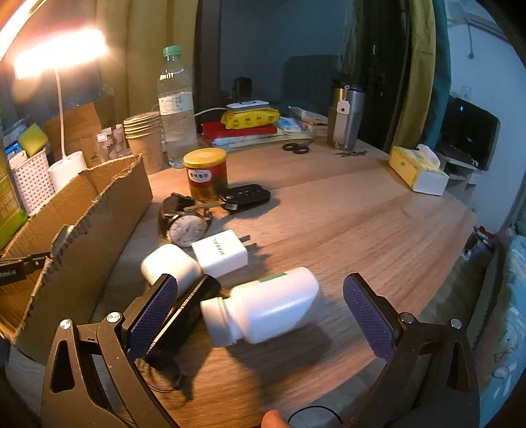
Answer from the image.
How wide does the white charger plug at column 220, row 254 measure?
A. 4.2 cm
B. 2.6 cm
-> A. 4.2 cm
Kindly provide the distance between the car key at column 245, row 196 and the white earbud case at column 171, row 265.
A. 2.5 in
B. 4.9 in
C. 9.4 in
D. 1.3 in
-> B. 4.9 in
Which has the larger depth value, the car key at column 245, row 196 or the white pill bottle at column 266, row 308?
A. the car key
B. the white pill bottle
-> A. the car key
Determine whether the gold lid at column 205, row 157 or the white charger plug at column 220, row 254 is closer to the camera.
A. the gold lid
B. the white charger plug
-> B. the white charger plug
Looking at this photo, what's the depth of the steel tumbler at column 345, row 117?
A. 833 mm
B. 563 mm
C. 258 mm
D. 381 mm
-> D. 381 mm
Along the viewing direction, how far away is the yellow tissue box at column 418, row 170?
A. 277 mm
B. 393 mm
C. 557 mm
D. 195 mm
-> A. 277 mm
